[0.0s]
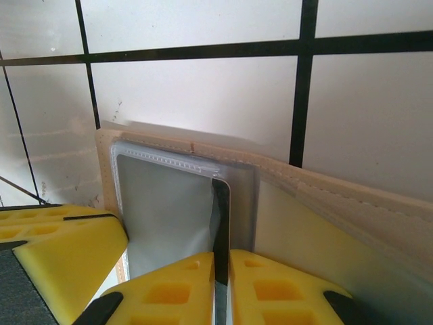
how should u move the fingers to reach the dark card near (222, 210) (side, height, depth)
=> 0.0 cm to the left / 1.7 cm up / 0.8 cm forward.
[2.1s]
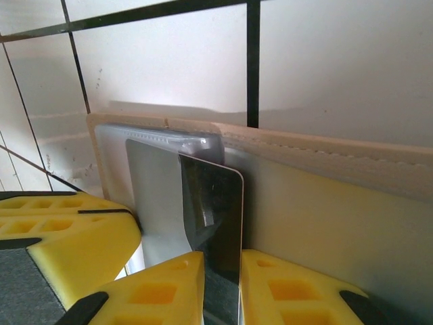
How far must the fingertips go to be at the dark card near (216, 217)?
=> 1.8 cm.
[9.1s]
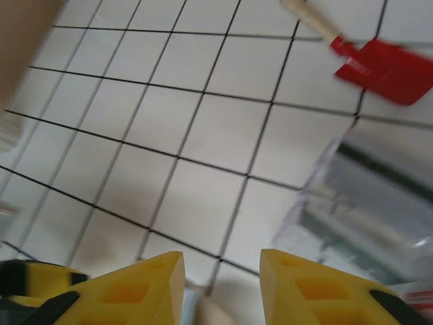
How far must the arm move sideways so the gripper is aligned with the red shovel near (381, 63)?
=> 18.4 cm to the right.
